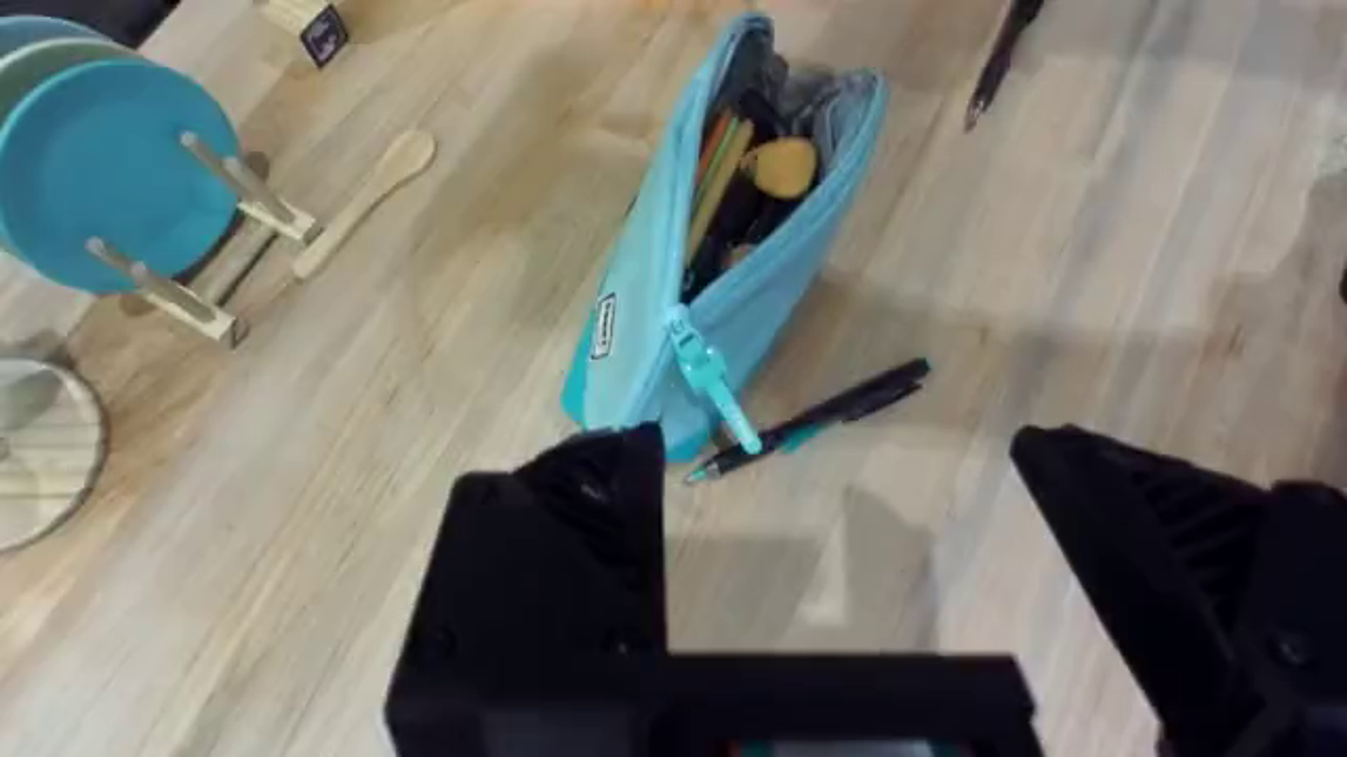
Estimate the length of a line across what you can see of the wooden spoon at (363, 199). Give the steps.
Physical size ≈ 11.0 cm
Edges: (292, 271), (427, 135)
Apparent size = √((427 − 292)² + (271 − 135)²) = 192 px
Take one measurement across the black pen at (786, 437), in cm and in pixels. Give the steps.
Physical size ≈ 14.0 cm
Edges: (694, 483), (928, 368)
Apparent size = √((928 − 694)² + (483 − 368)²) = 261 px
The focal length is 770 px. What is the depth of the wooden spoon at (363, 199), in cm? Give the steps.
Depth = focal length × physical size / apparent size = 770 × 11.0 / 192 = 44.1 cm
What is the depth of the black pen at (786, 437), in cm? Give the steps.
Depth = focal length × physical size / apparent size = 770 × 14.0 / 261 = 41.3 cm
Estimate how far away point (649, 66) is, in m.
0.472
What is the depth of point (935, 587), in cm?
38.7
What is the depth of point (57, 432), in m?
0.393
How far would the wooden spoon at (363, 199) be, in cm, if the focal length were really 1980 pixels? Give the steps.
Depth = focal length × physical size / apparent size = 1980 × 11.0 / 192 = 113.4 cm
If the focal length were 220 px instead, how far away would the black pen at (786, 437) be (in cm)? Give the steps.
Depth = focal length × physical size / apparent size = 220 × 14.0 / 261 = 11.8 cm
